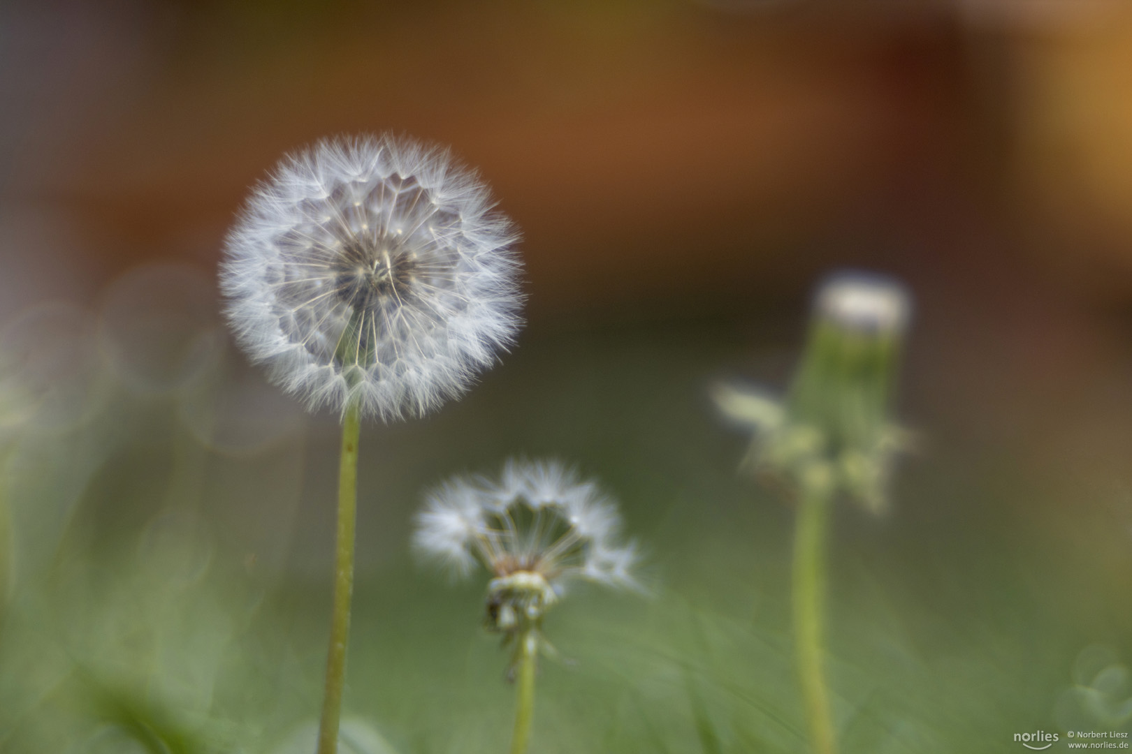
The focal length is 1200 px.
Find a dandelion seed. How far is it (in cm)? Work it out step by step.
Pixel: (372, 276)
Edges: (226, 246), (520, 305)
Size in the image = √((520 - 226)² + (305 - 246)²) = 300 px
Real size ≈ 4.5 cm
Depth = focal length · real size / size in the image = 1200 · 4.5 / 300 = 18.0 cm
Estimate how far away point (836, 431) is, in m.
0.238
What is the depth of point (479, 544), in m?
0.179
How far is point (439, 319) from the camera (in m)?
0.184
